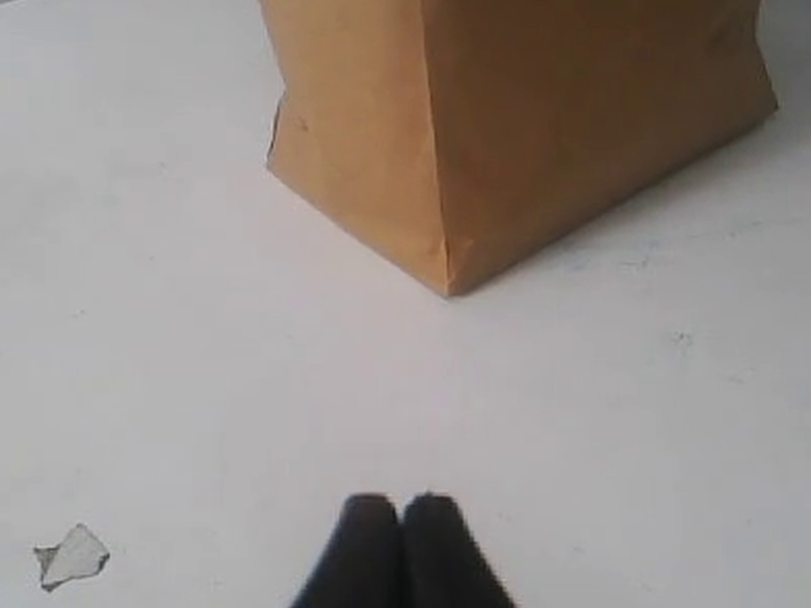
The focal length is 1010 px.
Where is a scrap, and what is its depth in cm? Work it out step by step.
Pixel: (69, 557)
Edges: (40, 565), (104, 544)
Apparent size = √((104 - 40)² + (565 - 544)²) = 67 px
True size ≈ 2.0 cm
Distance from the camera = focal length · true size / apparent size = 1010 · 2.0 / 67 = 30.1 cm
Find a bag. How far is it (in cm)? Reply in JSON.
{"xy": [538, 34], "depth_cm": 36.2}
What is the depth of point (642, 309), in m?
0.391
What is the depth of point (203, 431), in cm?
35.3
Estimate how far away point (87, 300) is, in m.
0.421
